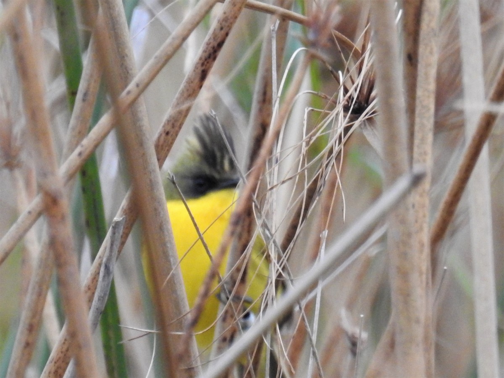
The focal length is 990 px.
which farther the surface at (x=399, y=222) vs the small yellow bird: small yellow bird
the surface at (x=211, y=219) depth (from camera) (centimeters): 35.7
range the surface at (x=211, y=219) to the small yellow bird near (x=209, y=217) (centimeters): 0.3
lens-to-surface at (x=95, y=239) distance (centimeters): 24.6
